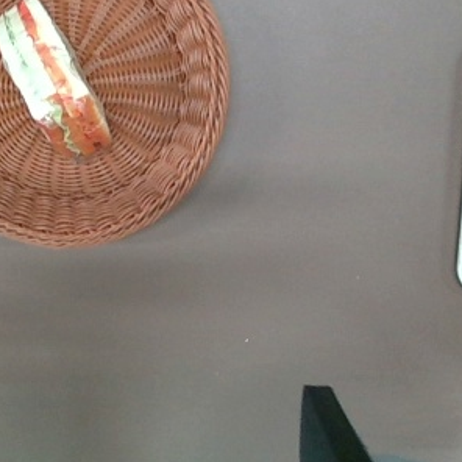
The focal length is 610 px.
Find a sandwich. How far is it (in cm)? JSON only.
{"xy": [52, 77], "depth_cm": 47.2}
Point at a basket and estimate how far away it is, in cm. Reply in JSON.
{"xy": [177, 130], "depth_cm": 56.7}
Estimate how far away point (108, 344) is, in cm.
64.5
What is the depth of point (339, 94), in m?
0.58
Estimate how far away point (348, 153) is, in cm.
59.3
